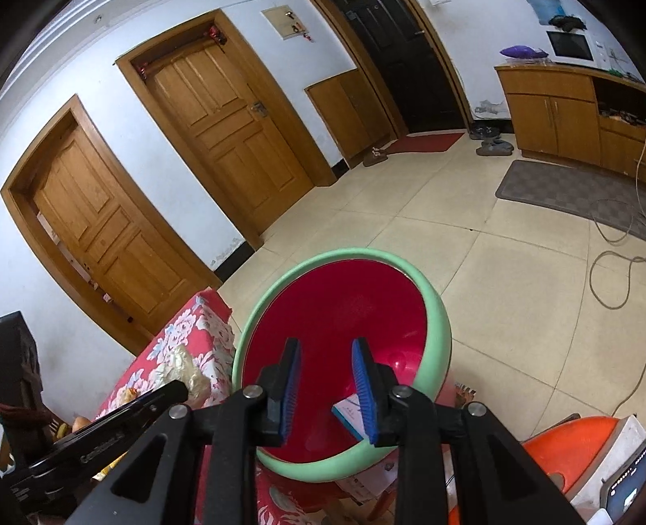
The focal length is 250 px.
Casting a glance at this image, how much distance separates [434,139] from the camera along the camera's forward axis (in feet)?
6.344

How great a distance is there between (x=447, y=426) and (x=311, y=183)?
2.463m

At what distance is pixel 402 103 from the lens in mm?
2131

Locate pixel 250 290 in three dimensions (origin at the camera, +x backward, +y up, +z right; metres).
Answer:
(-1.544, -0.176, -0.457)

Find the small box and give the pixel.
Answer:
(350, 413)

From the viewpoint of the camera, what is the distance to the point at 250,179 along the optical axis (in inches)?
79.60

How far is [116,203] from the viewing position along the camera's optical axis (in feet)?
4.649

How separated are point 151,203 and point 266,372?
5.991 ft

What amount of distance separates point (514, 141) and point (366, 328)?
6.201ft

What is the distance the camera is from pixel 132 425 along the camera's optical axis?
8.2cm

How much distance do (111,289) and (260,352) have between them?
215.1 cm

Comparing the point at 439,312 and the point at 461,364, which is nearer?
the point at 439,312

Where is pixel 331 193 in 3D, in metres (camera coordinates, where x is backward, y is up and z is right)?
(-2.039, 0.573, 0.067)

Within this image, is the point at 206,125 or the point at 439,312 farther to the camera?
the point at 206,125

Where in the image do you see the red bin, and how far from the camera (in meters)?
(443,336), 0.154 meters

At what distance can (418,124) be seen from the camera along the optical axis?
2213 mm

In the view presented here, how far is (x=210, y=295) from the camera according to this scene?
1.517 feet

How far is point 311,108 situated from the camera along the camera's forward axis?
1.906 m

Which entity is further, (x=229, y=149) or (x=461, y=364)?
(x=229, y=149)
